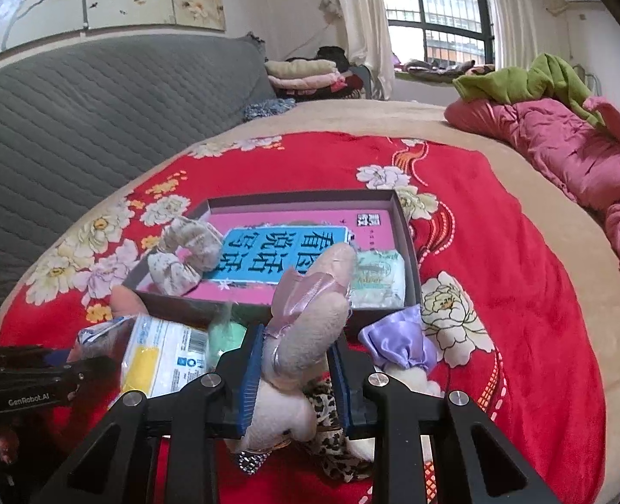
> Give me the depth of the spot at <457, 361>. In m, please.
0.163 m
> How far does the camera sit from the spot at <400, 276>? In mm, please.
213 mm
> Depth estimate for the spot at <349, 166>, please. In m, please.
0.515 m
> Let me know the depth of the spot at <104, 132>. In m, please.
0.561 m
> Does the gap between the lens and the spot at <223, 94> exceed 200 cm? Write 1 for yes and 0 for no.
0
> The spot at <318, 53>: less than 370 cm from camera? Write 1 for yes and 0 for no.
1
